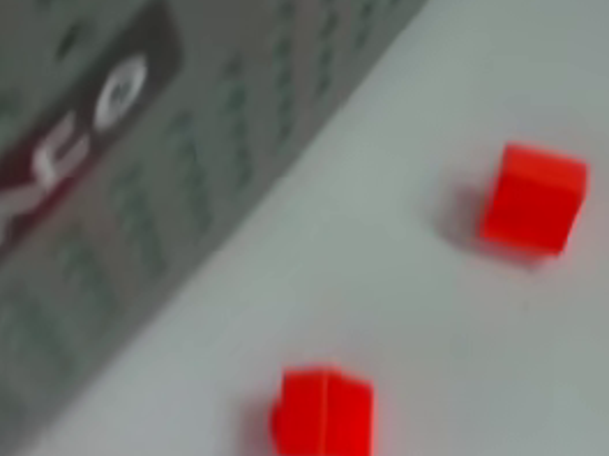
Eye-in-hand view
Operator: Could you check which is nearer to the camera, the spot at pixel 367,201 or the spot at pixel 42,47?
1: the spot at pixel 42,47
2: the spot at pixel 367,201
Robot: 1
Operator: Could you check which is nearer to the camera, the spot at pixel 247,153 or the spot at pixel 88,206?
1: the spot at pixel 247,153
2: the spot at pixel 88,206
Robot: 2
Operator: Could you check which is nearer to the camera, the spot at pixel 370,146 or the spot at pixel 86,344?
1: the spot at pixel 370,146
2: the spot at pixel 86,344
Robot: 2
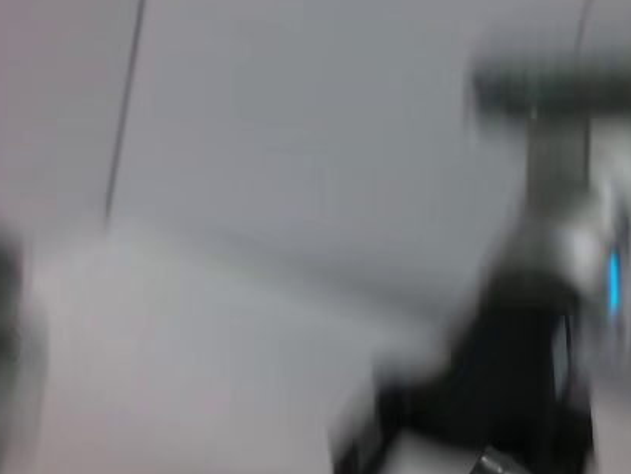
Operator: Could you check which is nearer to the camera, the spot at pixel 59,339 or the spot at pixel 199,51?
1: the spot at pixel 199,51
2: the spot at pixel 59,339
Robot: 2
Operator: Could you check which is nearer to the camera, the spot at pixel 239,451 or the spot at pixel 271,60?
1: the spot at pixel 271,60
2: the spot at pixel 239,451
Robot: 2
